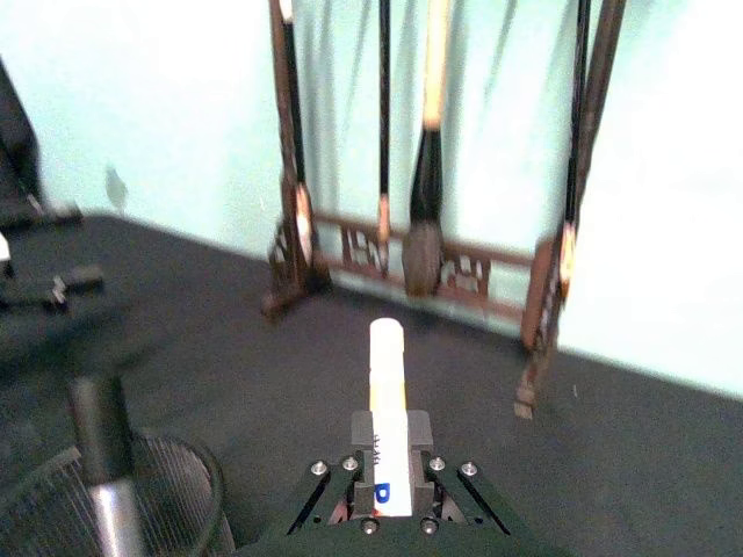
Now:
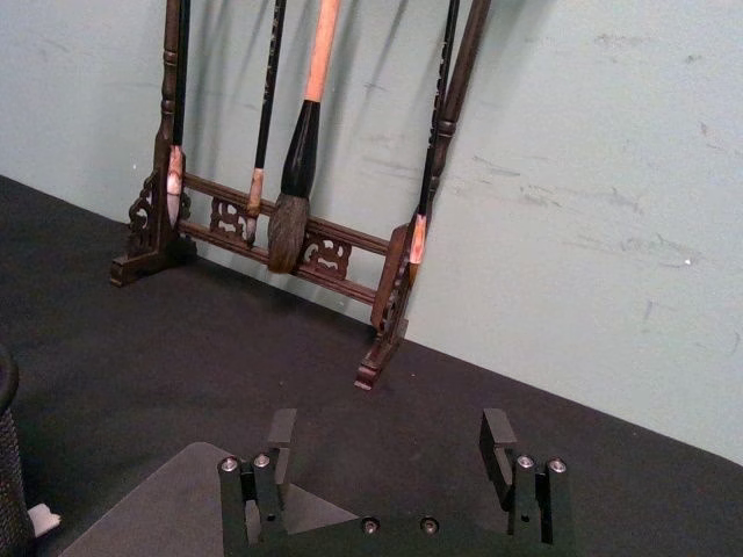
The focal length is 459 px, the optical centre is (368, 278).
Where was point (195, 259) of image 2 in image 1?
[330, 286]
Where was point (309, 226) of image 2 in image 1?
[443, 250]
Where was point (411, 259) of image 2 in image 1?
[562, 275]
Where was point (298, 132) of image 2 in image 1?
[421, 161]
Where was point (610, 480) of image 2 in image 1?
out of view
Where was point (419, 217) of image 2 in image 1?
[568, 227]
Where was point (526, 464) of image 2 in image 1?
on the gripper
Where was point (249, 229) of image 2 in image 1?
[381, 256]
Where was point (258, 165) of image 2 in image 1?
[382, 195]
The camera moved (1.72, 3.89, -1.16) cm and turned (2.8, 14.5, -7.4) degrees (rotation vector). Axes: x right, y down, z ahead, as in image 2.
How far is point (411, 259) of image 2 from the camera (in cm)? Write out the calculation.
Same point in image 1: (562, 275)
Lens distortion: small
Without the rotation = (562, 275) rotated by (-2.8, -14.5, 7.4) degrees = (434, 313)
Parallax in y = 313 - 259 = 54 px
Pixels from centre = 313 - 278 = 35 px
Depth = (focal length * move down - pixels from centre * move ahead) / parallax = (459 * 3.89 - 35 * (-1.16)) / 54 = (1785.51 - (-40.6)) / 54 = 1826.11 / 54 = 33.8 cm
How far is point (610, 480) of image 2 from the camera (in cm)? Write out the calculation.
Same point in image 1: out of view, so can't triangulate
Depth ~ 31.7 cm
